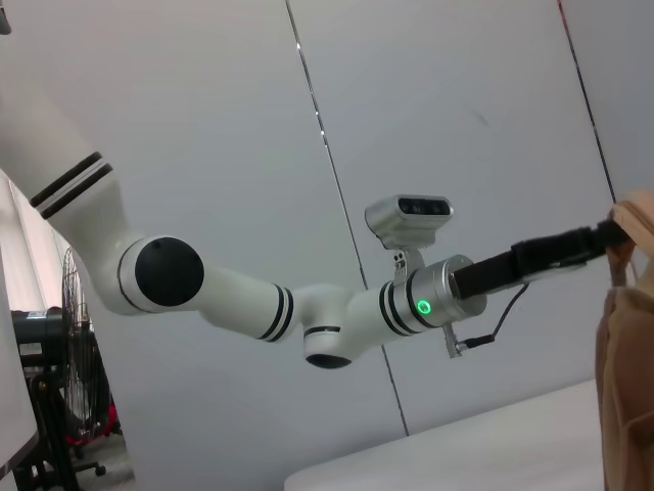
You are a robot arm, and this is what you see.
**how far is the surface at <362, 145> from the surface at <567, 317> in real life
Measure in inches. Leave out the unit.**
16.1

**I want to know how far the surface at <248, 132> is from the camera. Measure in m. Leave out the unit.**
0.911

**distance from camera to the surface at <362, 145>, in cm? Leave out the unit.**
93.1

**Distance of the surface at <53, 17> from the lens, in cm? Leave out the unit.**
88.2

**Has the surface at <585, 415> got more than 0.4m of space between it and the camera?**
yes

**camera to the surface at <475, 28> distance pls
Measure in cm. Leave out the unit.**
95.5

